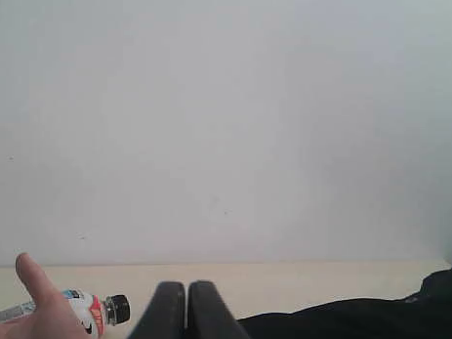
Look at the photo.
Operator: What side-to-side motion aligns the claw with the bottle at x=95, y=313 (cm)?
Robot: 8.7 centimetres to the left
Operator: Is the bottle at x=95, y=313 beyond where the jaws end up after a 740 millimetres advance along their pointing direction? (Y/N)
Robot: N
